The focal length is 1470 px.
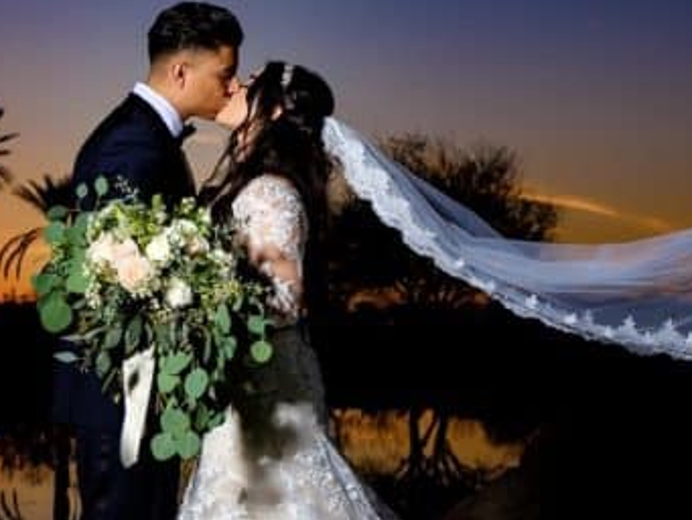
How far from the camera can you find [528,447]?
369 inches

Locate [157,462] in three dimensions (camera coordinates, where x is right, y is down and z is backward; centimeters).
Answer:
(-53, 58, -438)

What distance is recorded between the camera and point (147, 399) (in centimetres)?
425

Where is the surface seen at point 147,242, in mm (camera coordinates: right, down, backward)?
(-512, -47, -3951)

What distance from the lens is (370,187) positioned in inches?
192

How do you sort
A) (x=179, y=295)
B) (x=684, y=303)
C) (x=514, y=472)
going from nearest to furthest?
1. (x=179, y=295)
2. (x=684, y=303)
3. (x=514, y=472)

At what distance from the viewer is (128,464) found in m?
4.25

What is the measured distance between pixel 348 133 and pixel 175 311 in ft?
3.58

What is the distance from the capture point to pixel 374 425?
72.5ft

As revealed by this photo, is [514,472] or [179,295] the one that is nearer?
[179,295]

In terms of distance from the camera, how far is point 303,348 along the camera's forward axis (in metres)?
4.54

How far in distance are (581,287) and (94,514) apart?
5.84 feet

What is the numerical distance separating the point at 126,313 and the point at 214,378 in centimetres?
29

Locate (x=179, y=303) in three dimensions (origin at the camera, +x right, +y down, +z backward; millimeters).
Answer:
(-431, 113, -3985)

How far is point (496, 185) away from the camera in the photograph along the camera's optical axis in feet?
82.0

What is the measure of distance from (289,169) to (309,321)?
488 mm

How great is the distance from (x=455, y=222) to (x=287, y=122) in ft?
3.13

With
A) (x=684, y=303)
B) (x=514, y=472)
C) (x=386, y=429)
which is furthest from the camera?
(x=386, y=429)

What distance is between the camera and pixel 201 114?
176 inches

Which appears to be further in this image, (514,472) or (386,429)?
(386,429)

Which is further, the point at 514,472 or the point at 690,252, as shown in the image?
the point at 514,472

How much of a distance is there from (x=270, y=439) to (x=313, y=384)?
8.5 inches

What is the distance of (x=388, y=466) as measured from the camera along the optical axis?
1687 centimetres
